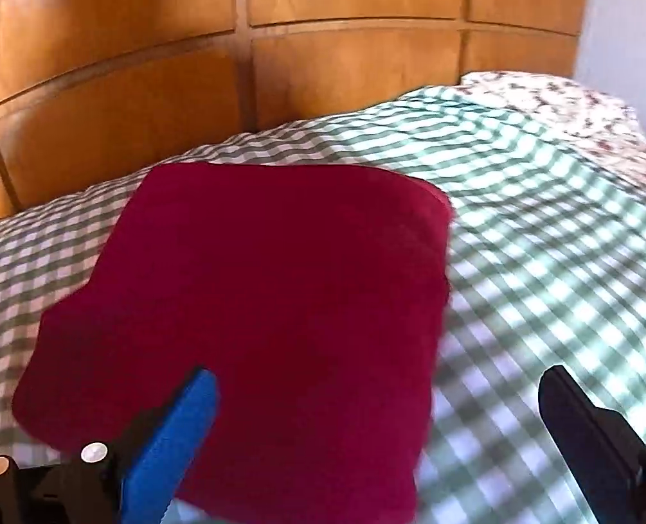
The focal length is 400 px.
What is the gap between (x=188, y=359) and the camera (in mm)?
196

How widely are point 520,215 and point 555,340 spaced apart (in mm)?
157

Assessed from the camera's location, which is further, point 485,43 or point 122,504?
point 485,43

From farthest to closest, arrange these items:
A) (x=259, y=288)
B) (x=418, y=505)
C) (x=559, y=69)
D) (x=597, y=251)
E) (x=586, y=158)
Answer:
1. (x=559, y=69)
2. (x=586, y=158)
3. (x=597, y=251)
4. (x=259, y=288)
5. (x=418, y=505)

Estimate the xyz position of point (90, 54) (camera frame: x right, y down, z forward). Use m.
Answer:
(-0.302, -0.257, 0.395)

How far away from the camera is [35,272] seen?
28.6cm

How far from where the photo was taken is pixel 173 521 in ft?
0.488

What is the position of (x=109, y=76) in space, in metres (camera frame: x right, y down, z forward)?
(-0.281, -0.234, 0.424)

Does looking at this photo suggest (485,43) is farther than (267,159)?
Yes

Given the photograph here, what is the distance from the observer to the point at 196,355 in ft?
0.647

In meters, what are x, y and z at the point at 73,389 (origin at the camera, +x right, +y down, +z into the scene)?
(-0.136, 0.066, 0.178)

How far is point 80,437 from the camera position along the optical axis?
0.159 m

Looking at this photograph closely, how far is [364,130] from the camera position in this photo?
48.7 cm

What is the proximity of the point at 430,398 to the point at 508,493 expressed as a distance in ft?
0.211

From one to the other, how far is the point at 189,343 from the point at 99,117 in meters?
0.405

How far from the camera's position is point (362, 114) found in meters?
0.535

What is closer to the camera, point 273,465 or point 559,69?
point 273,465

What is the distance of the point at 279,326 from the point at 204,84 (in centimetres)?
41.5

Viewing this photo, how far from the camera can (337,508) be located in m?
0.145

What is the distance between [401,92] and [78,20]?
1.679 ft

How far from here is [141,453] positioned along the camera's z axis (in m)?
0.073

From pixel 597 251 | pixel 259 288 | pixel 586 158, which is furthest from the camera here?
pixel 586 158

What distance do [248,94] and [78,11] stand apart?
27.3 centimetres
